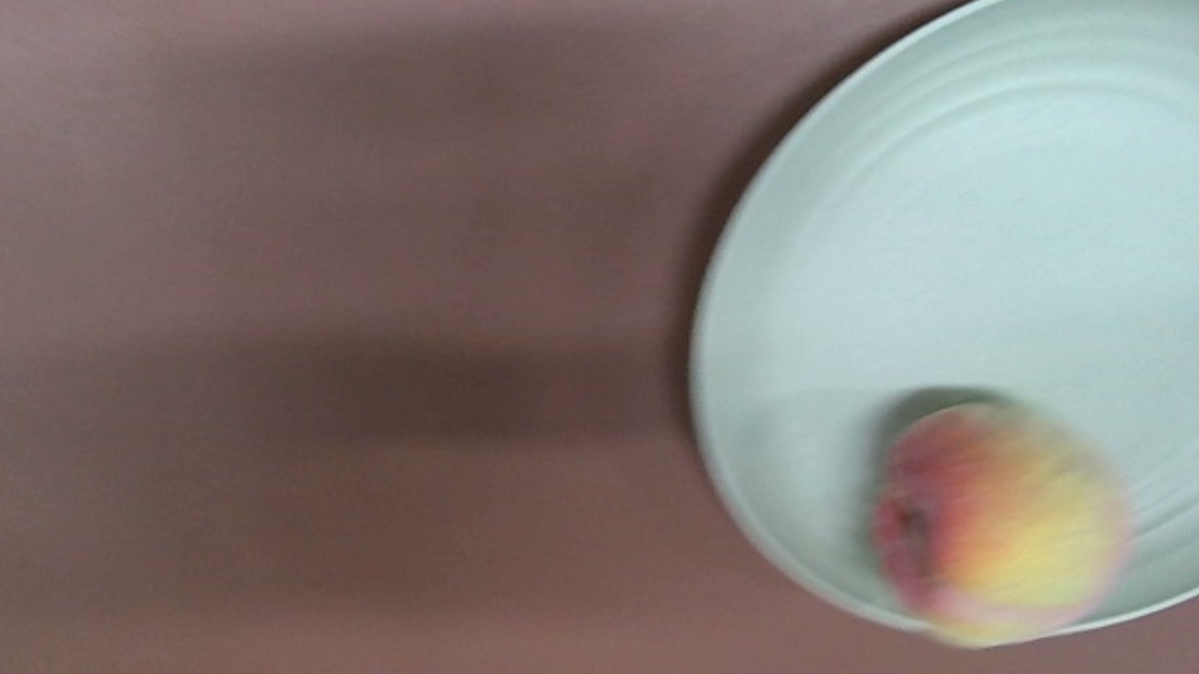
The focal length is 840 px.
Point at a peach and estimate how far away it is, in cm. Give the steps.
Pixel: (999, 520)
Edge pixels: (958, 405), (1035, 636)
Apparent size = √((1035 - 958)² + (636 - 405)²) = 243 px
True size ≈ 7.9 cm
Distance from the camera = focal length × true size / apparent size = 840 × 7.9 / 243 = 27.3 cm
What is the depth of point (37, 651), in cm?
42.3
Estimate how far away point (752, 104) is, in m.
0.271
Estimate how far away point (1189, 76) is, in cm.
24.9
